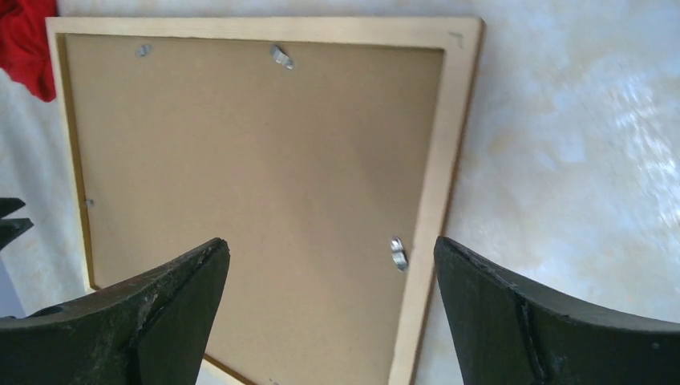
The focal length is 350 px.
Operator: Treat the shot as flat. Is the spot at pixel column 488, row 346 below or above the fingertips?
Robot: The spot at pixel column 488, row 346 appears below the fingertips in the shot.
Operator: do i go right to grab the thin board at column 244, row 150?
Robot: no
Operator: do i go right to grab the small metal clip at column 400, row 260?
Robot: yes
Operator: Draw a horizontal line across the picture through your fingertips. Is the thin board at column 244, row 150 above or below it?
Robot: In the picture, the thin board at column 244, row 150 is above the fingertips.
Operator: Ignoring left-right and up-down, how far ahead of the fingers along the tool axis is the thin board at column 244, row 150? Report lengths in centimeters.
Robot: Roughly 13.9 cm.
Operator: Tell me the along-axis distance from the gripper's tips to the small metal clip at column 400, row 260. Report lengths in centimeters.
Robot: Close to 4.2 cm.
